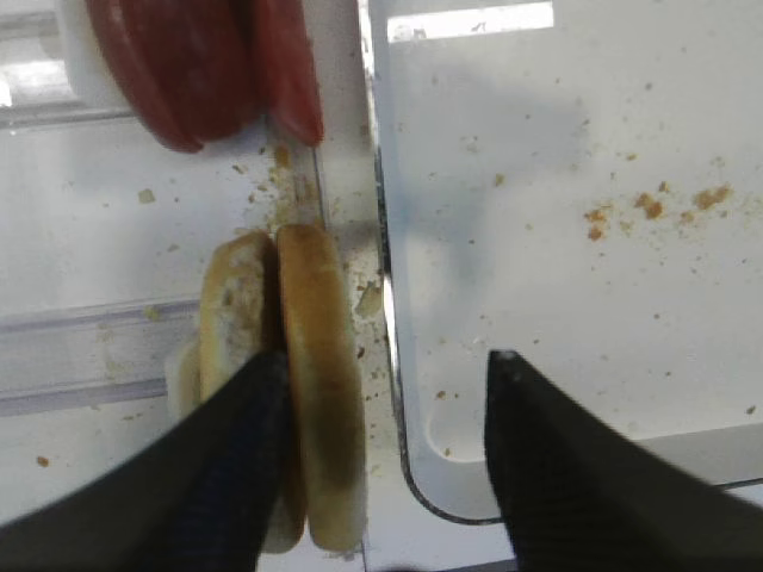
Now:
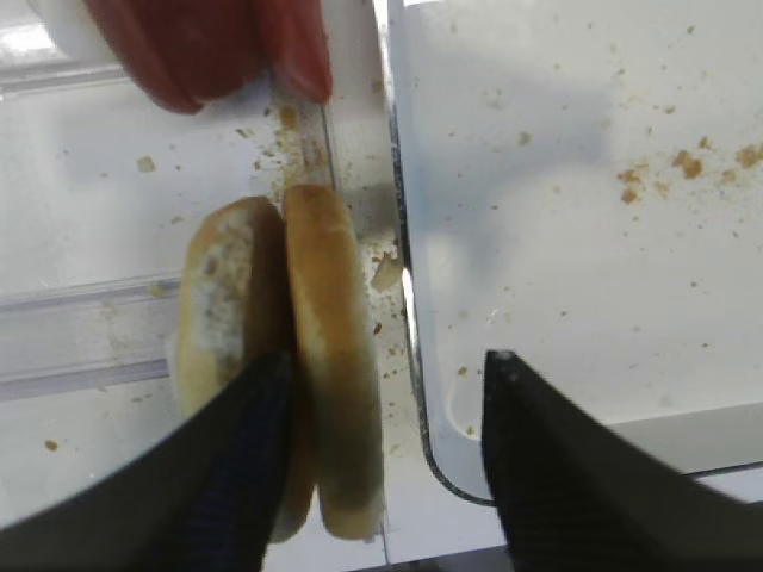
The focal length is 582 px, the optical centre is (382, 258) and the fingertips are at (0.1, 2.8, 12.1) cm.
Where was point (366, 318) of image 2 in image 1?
[351, 341]
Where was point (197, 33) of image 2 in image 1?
[202, 84]
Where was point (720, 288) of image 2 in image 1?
[681, 321]
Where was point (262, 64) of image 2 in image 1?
[260, 111]
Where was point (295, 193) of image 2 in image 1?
[289, 232]
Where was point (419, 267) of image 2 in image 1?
[400, 295]
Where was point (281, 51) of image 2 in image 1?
[277, 100]
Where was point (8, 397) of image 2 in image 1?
[4, 414]
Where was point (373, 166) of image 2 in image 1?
[359, 201]
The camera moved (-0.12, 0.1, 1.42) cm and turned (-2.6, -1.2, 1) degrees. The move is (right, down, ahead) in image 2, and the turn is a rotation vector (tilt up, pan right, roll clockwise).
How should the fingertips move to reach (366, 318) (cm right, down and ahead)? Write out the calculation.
Match in image 1: (351, 341)
Lens distortion: small
With the camera's turn undone = (351, 341) rotated by (2.6, 1.2, -1) degrees = (365, 315)
Parallax in y = 315 - 318 = -3 px, too small to triangulate
Estimated depth ≈ 11.8 cm
Right of the camera = (x - centre x) × depth / focal length = (366 - 382) × 11.8 / 582 = -0.3 cm
Down from the camera = (y - centre y) × depth / focal length = (318 - 258) × 11.8 / 582 = 1.2 cm
Offset = (right, down, depth) - fingertips = (-0.3, 1.2, 11.8) - (0.1, 2.8, 12.1) = (-0.4, -1.6, -0.3) cm
Between the fingers? maybe
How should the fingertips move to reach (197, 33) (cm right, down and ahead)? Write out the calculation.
Match in image 1: (202, 84)
Lens distortion: small
With the camera's turn undone = (202, 84) rotated by (2.6, 1.2, -1) degrees = (209, 59)
Parallax in y = 59 - 33 = 26 px
Pixels from centre = 59 - 258 = -199 px
Depth = (focal length × move down - pixels from centre × move ahead) / parallax = (582 × 0.1 - (-199) × 1.42) / 26 = (58.2 - (-282.58)) / 26 = 340.78 / 26 = 13.1 cm
Right of the camera = (x - centre x) × depth / focal length = (197 - 382) × 13.1 / 582 = -4.2 cm
Down from the camera = (y - centre y) × depth / focal length = (33 - 258) × 13.1 / 582 = -5.1 cm
Offset = (right, down, depth) - fingertips = (-4.2, -5.1, 13.1) - (0.1, 2.8, 12.1) = (-4.3, -7.9, 1.0) cm
Between the fingers? no
